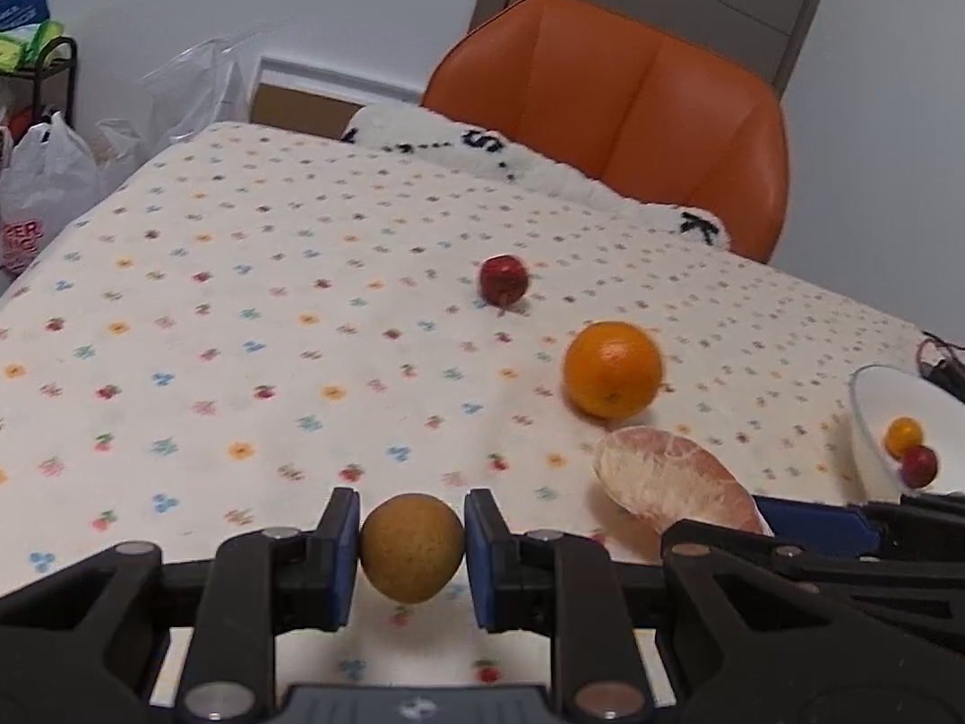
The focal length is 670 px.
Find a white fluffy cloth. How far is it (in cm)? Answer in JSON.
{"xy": [513, 161], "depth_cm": 75.4}
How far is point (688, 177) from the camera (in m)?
0.779
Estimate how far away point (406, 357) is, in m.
0.281
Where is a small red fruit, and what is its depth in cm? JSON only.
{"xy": [504, 278], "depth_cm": 33.1}
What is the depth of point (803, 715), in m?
0.050
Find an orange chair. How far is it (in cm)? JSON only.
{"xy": [620, 125], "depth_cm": 82.2}
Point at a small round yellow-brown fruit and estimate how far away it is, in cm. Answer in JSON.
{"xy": [411, 547], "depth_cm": 13.7}
